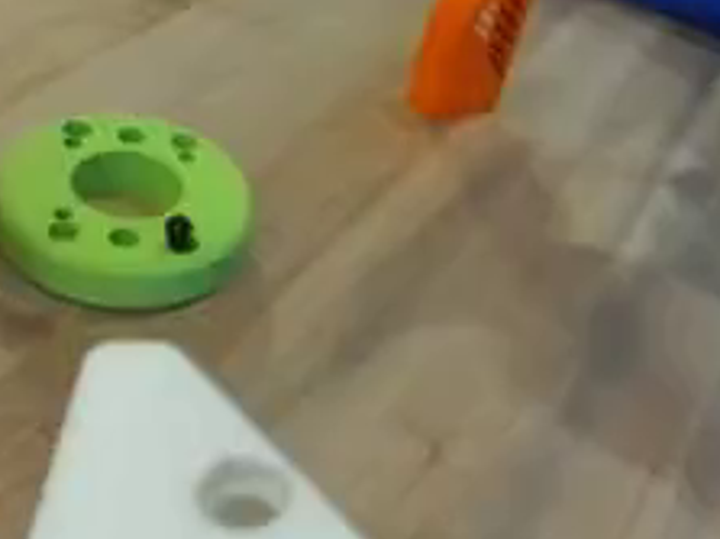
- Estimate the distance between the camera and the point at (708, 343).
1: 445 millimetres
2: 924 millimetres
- 1
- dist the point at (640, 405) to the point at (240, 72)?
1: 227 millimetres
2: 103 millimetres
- 1
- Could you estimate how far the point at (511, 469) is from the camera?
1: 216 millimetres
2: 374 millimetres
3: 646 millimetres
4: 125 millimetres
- 2
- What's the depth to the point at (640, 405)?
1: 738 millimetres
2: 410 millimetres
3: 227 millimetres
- 2
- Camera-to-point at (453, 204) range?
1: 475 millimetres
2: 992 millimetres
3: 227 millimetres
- 1
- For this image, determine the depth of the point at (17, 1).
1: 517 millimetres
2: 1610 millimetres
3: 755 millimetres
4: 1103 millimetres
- 1
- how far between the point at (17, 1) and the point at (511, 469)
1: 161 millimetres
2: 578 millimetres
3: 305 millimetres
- 3
